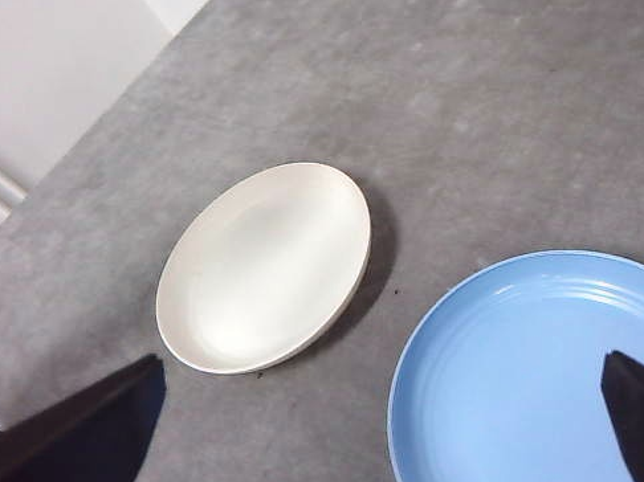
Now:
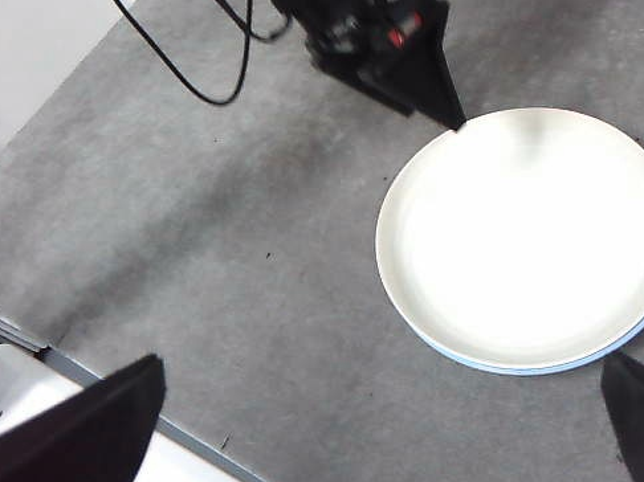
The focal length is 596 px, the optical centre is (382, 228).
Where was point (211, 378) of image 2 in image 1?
out of view
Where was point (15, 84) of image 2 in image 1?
[53, 120]
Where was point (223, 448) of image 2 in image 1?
out of view
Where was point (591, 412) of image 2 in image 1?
out of view
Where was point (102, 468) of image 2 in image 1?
on the gripper
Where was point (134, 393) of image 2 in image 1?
on the gripper
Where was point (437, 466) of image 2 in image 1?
out of view
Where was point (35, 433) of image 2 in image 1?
on the gripper
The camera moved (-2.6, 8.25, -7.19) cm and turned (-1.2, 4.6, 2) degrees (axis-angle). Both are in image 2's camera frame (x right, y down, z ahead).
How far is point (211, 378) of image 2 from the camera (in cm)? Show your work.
Match in image 1: out of view, so can't triangulate
Estimated depth ≈ 46.9 cm
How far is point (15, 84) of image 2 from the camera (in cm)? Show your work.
Match in image 1: (53, 120)
Lens distortion: small
With the camera's turn undone = (53, 120) rotated by (1.2, -4.6, -2) degrees = (-18, 114)
Shift in x = -18 - 15 = -33 px
Pixels from centre = -18 - 382 = -400 px
Depth = (focal length * move right - pixels from centre * move ahead) / shift = (596 * (-2.6) - (-400) * (-7.19)) / (-33) = (-1549.6 - 2876) / (-33) = -4425.6 / (-33) = 134.1 cm
